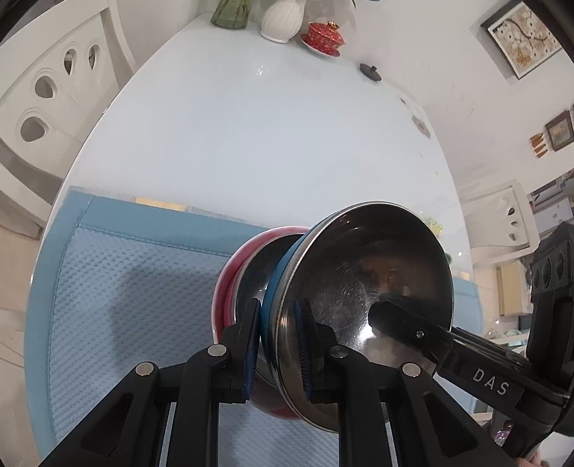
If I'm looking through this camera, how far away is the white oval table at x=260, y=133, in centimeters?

It's roughly 30.3 cm from the lens.

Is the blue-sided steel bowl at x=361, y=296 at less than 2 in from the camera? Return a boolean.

false

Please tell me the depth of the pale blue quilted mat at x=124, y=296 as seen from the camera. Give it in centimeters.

I'd say 15.2 cm.

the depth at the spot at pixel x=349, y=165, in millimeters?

That's 349 mm.

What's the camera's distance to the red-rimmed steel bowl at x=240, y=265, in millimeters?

145 mm, roughly.

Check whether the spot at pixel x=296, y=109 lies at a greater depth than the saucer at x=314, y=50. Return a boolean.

false

